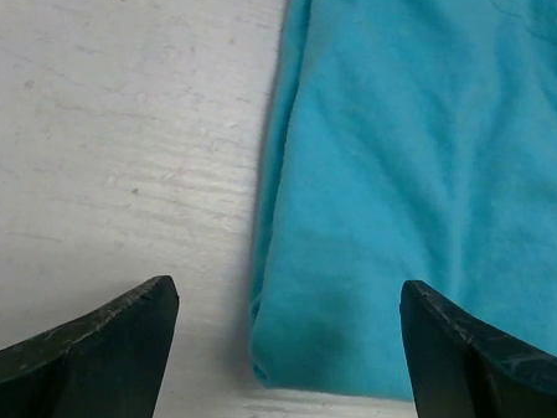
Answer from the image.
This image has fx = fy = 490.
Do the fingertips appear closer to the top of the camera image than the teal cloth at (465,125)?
Nope.
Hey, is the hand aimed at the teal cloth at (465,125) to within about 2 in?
nope
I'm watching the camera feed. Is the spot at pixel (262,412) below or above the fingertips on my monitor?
In the photo, the spot at pixel (262,412) is below the fingertips.
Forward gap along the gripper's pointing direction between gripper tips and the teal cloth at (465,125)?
Looks like 7.4 cm.
